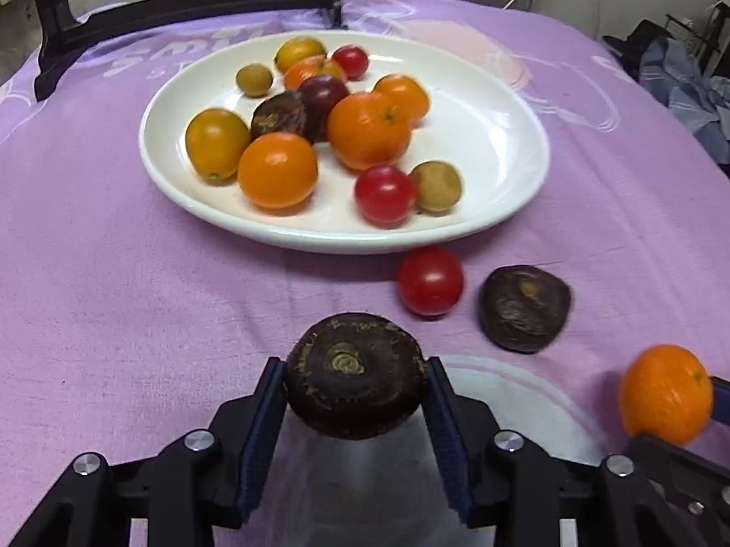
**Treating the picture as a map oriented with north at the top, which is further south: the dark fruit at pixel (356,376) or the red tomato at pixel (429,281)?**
the dark fruit

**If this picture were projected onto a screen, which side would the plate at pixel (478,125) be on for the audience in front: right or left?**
right

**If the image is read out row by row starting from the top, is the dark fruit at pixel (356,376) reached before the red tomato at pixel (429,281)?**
no

